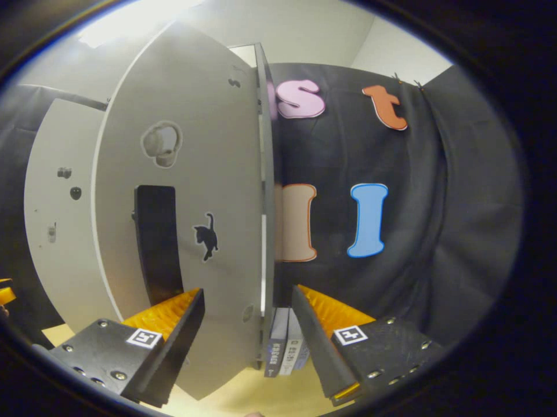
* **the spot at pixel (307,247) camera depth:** 69.4 cm.
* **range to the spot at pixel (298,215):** 68.4 cm.
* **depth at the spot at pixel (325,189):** 67.0 cm.
